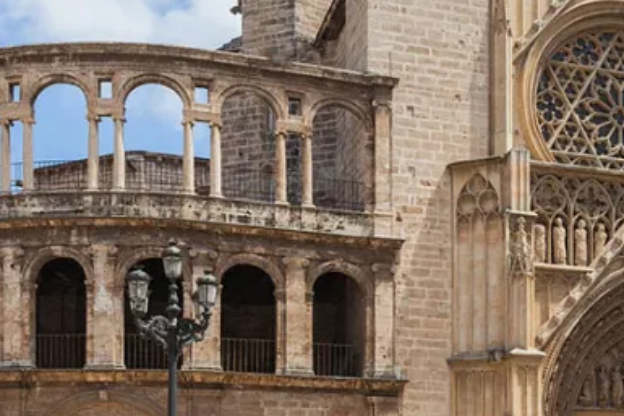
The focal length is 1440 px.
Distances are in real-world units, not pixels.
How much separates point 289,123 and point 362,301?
3.44 m

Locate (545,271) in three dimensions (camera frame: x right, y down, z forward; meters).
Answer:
(4.23, 1.15, 26.00)

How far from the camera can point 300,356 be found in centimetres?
2503

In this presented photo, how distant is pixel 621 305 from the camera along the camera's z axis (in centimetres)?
2697

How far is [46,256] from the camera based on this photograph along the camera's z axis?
24451 millimetres

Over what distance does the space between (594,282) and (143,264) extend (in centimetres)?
817

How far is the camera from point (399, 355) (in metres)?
25.5

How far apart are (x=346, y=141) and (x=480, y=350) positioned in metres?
5.21

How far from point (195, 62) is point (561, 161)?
25.0ft

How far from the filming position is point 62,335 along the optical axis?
24882 mm

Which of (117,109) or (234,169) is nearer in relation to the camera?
(117,109)

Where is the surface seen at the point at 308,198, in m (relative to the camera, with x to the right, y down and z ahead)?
(-0.06, -0.17, 25.41)

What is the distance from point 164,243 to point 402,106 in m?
5.27

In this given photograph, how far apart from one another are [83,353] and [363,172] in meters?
6.03

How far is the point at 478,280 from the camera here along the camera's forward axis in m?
25.9

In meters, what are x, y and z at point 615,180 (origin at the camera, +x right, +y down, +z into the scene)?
(5.66, -0.52, 26.78)

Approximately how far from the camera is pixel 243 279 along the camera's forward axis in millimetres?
27354

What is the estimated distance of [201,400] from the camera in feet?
79.2

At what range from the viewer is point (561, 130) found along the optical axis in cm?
2812

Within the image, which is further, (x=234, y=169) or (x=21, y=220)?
(x=234, y=169)

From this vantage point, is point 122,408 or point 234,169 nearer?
point 122,408
